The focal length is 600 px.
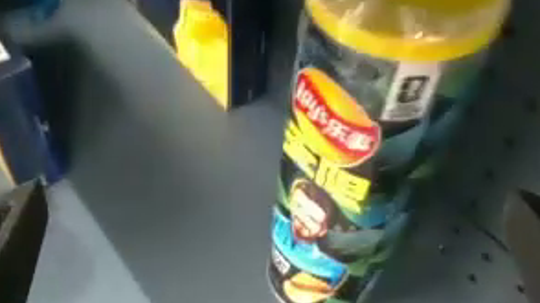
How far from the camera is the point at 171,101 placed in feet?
1.462

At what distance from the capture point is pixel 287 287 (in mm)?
334

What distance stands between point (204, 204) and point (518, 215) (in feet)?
0.939

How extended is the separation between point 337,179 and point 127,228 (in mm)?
175

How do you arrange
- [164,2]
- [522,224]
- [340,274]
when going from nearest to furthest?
[522,224] → [340,274] → [164,2]

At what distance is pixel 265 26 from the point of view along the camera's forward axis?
0.407m

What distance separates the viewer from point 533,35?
263 millimetres

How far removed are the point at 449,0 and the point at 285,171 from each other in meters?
0.117

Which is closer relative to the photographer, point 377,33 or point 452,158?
point 377,33

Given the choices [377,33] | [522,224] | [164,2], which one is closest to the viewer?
[522,224]

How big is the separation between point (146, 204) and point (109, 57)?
0.477 ft

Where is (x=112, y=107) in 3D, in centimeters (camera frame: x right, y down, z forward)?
(-11.5, -3.2, 44.1)

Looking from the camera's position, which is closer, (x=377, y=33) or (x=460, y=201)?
(x=377, y=33)

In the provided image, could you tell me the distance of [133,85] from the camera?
456mm

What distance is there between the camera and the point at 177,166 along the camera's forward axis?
1.340 feet

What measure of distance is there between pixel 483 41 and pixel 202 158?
0.240 m

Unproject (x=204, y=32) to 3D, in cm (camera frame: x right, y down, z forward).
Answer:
(-4.4, -7.9, 41.5)

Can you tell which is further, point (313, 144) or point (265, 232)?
point (265, 232)

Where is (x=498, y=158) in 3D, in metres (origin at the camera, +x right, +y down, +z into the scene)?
(0.115, 0.005, 0.310)

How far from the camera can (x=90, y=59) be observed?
1.553 feet

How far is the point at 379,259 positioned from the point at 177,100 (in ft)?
0.691

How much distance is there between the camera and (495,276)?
34.0cm

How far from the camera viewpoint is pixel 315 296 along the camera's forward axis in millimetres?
324
